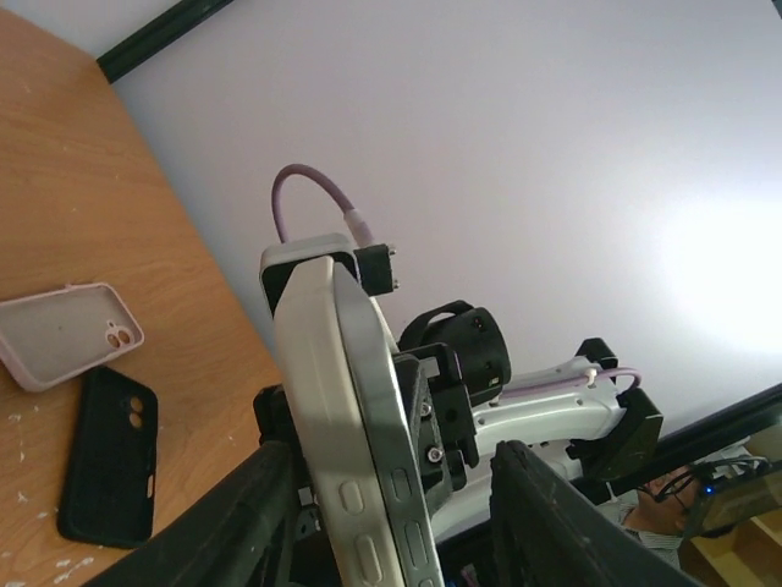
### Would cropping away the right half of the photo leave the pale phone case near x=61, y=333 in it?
yes

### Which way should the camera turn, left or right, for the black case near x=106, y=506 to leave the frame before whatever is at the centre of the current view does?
right

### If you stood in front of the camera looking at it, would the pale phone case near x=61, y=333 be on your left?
no

